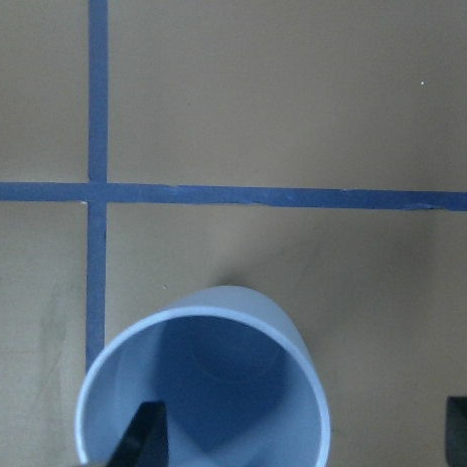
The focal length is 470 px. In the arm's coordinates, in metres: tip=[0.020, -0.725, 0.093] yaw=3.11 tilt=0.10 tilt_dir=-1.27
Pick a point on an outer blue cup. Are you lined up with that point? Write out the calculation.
Outer blue cup: pixel (204, 394)
Spot straight below the gripper: (304, 413)
Offset right in the picture ≈ -0.047 m
Offset up in the picture ≈ -0.015 m (as if seen from straight overhead; perspective puts the point's pixel above the landing spot)
Picture right, in the arm's axes = (cos(yaw), sin(yaw)) = (cos(3.11), sin(3.11)) = (-1.000, 0.032)
Picture up, in the arm's axes = (-sin(yaw), cos(yaw)) = (-0.032, -1.000)
Move = offset right × picture right + offset up × picture up = -0.047 × (-1.000, 0.032) + (-0.015) × (-0.032, -1.000) = (0.047, 0.013) m
New position = tip + move = (0.020, -0.725) + (0.047, 0.013) = (0.067, -0.712) m
Length of the move = √(0.047² + 0.013²) = 0.049 m
Lined up (within 0.02 m)? 0.049 ≥ 0.02, so no
